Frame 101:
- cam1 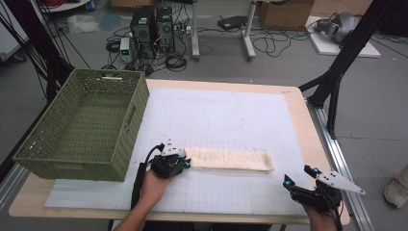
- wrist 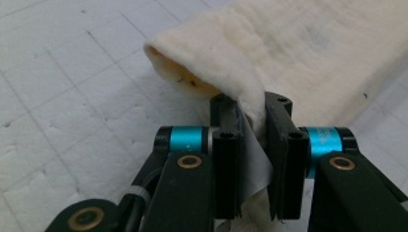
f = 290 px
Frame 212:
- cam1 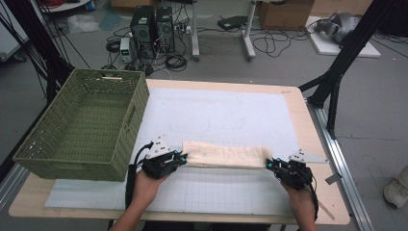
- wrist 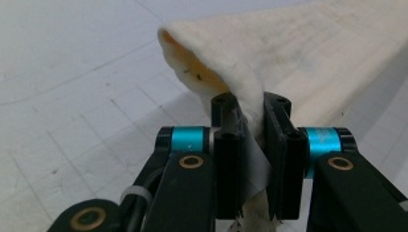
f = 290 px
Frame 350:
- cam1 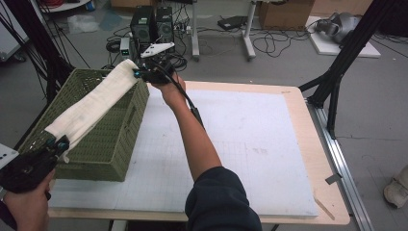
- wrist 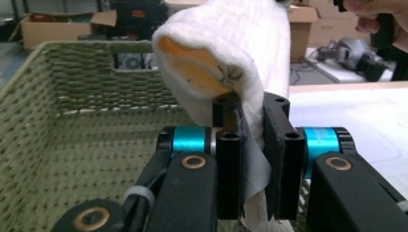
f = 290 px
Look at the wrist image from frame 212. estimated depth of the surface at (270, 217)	86 millimetres
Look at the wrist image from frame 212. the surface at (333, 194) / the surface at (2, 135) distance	172 millimetres
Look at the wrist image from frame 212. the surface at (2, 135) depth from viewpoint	163 millimetres
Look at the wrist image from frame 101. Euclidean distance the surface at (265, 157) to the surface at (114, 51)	88 millimetres
